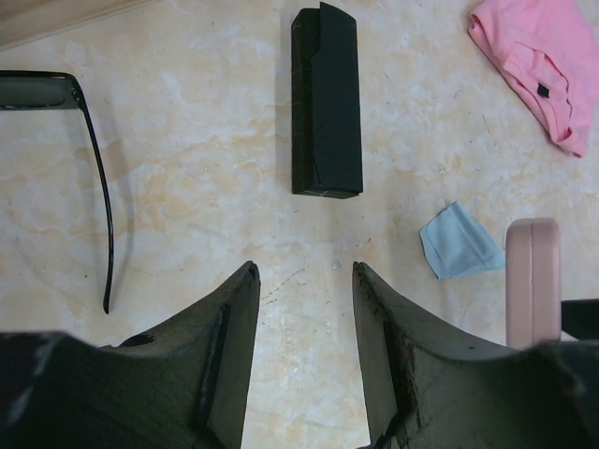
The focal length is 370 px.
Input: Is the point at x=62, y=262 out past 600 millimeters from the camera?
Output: No
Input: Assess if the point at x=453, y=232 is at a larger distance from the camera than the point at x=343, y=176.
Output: Yes
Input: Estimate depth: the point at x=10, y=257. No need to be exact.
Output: 230 millimeters
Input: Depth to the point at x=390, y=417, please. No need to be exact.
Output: 84 millimeters
